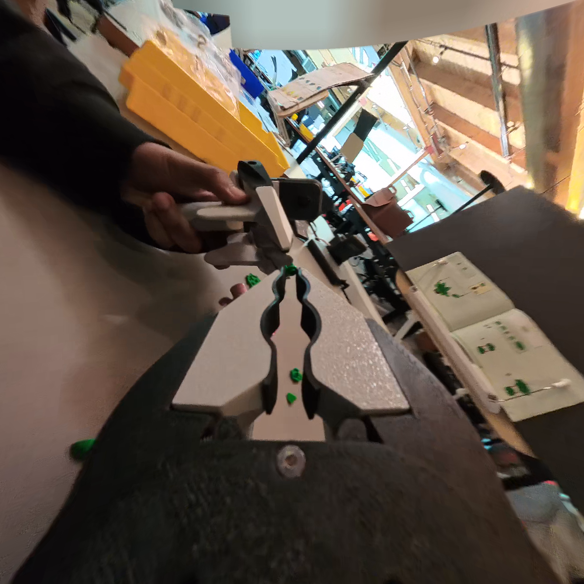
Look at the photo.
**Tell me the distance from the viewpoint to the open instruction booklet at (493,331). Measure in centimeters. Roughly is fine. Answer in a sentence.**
Relative to the camera, the open instruction booklet at (493,331) sits at a depth of 36cm.

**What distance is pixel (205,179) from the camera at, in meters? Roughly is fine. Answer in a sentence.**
In camera coordinates, pixel (205,179) has a depth of 0.20m.

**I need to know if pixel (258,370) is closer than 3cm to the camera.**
no

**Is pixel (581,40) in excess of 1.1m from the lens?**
yes

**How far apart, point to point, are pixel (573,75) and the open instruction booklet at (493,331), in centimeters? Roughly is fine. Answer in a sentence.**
Measured point to point, pixel (573,75) and the open instruction booklet at (493,331) are 365cm apart.

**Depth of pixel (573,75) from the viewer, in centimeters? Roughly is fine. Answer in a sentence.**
Looking through the camera, pixel (573,75) is about 227cm away.

